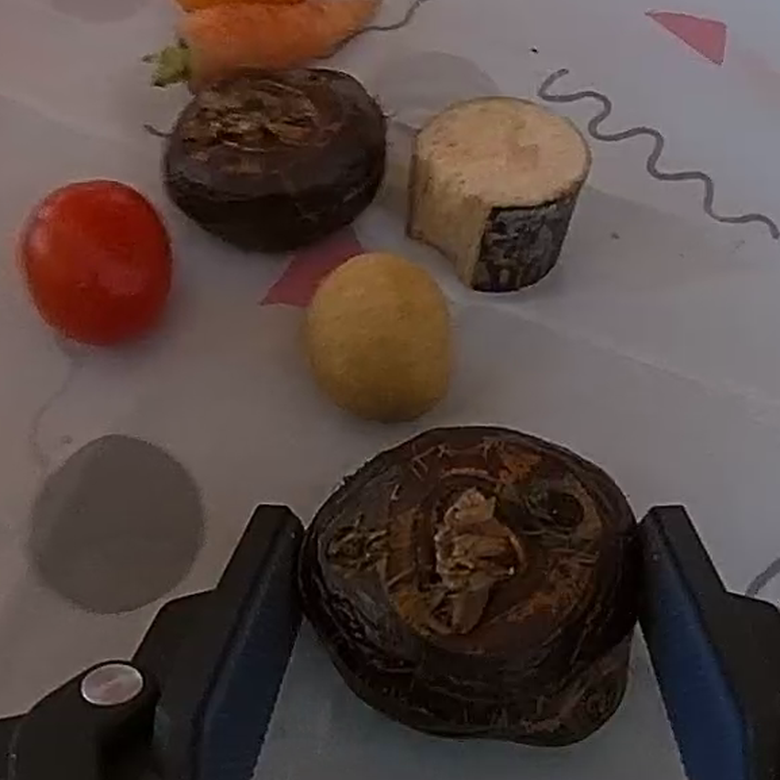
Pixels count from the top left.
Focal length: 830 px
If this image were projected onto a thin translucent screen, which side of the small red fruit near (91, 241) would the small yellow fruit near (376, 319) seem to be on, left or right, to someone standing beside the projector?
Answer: right
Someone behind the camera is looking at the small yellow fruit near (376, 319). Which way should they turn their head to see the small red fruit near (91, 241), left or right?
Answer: left
